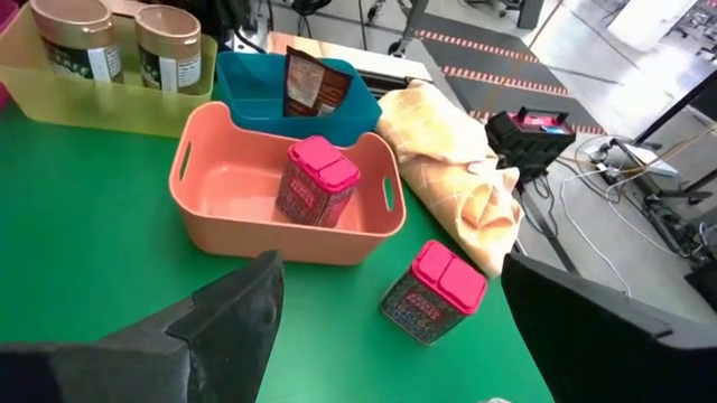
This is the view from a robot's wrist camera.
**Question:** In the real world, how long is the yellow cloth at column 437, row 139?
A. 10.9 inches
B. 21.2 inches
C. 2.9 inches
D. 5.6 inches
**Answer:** A

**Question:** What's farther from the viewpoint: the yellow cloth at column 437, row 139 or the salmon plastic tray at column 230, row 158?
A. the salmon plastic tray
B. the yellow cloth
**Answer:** B

